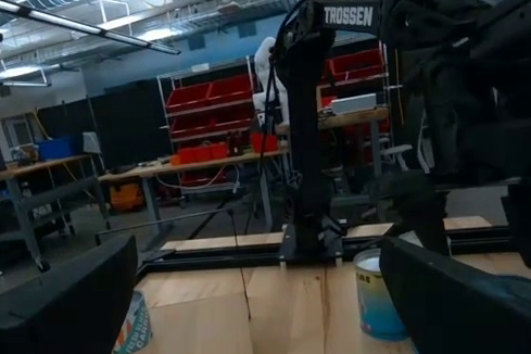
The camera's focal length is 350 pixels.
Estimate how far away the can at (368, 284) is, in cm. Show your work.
Real size ≈ 11.4 cm
Endpoints: (359, 253), (386, 339)
Size in the image = √((386 − 359)² + (339 − 253)²) = 90 px
Depth = focal length × real size / size in the image = 350 × 11.4 / 90 = 44.3 cm
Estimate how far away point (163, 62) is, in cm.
506.8
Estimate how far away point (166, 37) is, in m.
4.984
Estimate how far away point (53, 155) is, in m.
3.613
